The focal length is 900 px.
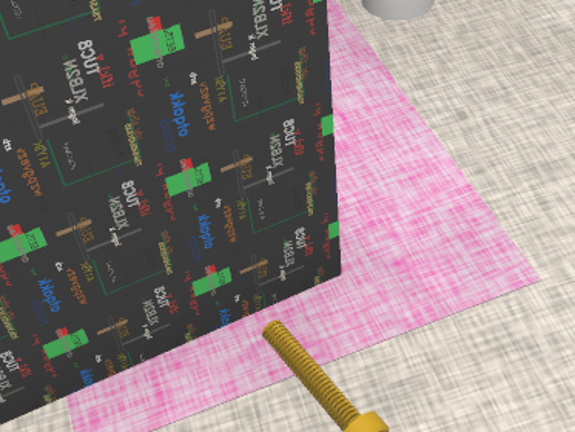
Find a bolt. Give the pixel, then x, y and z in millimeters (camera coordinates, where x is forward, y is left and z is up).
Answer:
[329,397], at (354, -16, -70)

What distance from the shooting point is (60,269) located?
32.4cm

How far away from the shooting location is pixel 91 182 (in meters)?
0.302

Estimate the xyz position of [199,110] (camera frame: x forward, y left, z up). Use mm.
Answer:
(301, 30, 36)

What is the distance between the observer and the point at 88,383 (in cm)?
37.8

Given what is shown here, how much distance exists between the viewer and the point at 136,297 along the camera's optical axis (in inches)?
13.91

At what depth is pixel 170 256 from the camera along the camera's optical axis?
34.6cm

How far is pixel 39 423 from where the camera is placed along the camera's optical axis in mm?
372

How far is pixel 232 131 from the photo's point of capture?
315mm

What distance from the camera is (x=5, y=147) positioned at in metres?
0.277

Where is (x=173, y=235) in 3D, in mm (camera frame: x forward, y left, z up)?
(338, 43, -7)
